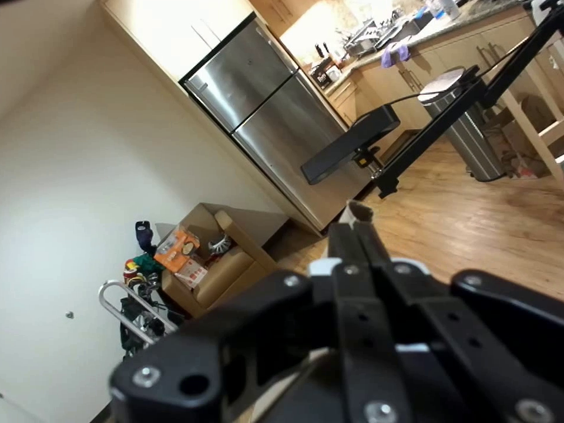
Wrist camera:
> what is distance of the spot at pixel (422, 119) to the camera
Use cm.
~366.2 cm
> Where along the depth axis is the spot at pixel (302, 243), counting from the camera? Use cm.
~404.4 cm
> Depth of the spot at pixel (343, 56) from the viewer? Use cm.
~398.7 cm
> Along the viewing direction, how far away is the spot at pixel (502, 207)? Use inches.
~95.1 in
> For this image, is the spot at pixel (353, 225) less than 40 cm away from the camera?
yes
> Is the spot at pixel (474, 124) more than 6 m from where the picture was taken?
no
